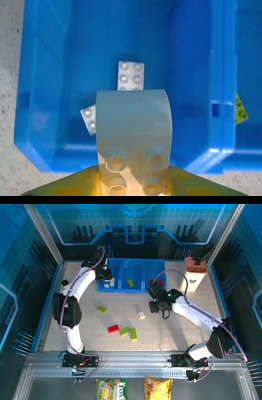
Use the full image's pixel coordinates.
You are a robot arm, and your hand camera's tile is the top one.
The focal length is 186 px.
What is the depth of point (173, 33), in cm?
24.5
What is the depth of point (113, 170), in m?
0.08
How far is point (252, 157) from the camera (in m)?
0.23
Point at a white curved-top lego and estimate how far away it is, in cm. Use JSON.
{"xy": [134, 138], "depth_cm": 8.1}
